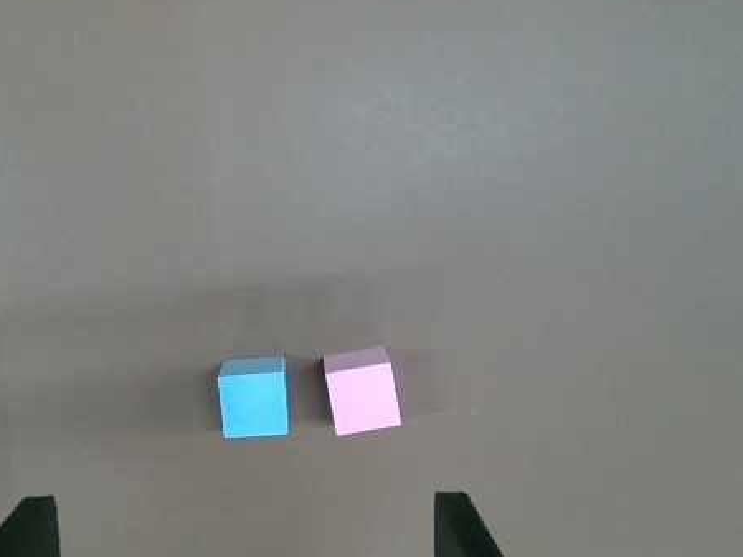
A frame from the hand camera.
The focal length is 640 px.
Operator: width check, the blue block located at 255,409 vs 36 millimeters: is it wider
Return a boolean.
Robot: true
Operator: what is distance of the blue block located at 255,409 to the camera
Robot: Around 23.2 inches.
